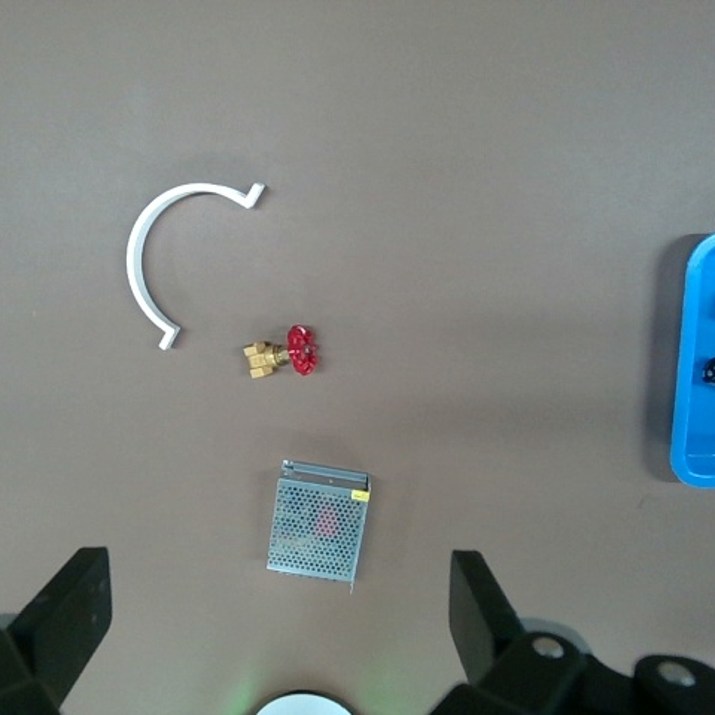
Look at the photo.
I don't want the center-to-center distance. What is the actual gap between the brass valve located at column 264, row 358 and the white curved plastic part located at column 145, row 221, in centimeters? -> about 6.9 cm
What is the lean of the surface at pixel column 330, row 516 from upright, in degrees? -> about 87°
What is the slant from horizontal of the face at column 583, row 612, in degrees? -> about 0°
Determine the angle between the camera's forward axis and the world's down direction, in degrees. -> about 11°
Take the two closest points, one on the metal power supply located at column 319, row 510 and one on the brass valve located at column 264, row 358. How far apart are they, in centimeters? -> about 10.2 cm
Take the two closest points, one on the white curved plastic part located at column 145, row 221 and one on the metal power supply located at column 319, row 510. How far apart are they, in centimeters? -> about 17.7 cm
